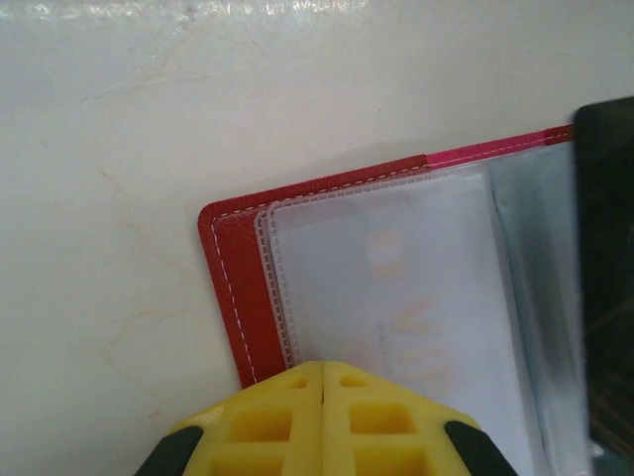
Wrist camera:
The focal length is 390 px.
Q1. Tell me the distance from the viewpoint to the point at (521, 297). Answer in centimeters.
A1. Maybe 11.8 cm.

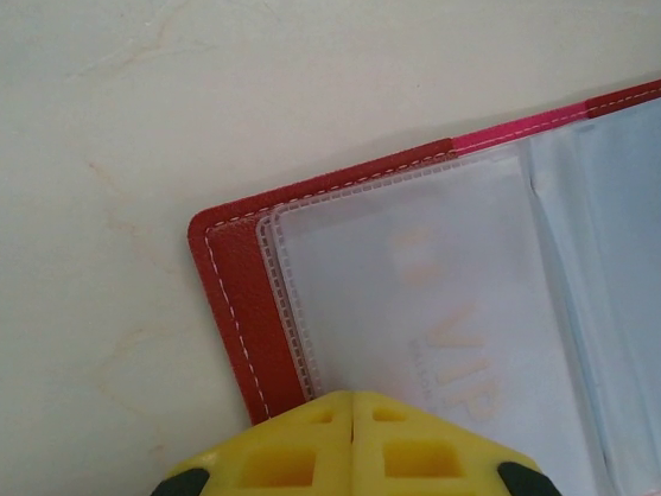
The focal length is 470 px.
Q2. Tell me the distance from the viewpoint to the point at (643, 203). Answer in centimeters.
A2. Maybe 12.3 cm.

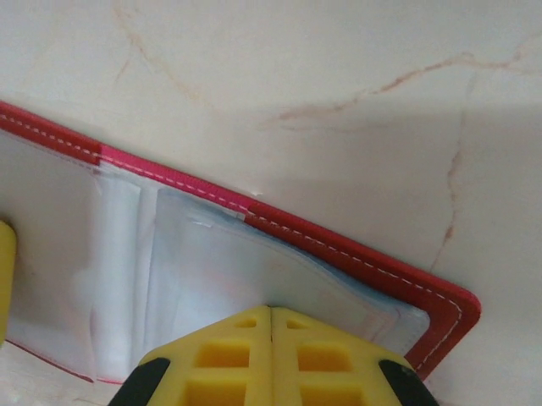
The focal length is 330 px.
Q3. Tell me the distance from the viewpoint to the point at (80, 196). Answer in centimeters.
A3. Maybe 10.0 cm.

